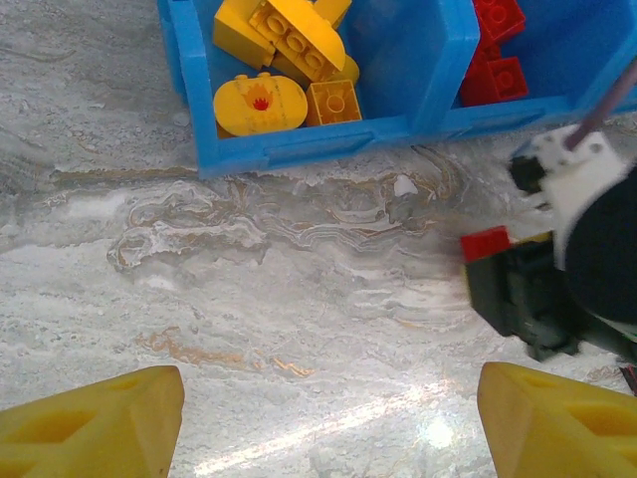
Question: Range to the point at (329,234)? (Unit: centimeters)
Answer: 30.1 cm

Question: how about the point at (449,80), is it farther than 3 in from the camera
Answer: yes

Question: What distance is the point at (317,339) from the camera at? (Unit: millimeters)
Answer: 291 mm

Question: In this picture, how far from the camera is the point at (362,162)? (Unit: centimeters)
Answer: 31.5 cm

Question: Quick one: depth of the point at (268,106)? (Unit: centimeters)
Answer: 25.8 cm

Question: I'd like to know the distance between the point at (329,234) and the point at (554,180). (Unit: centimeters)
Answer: 15.4 cm

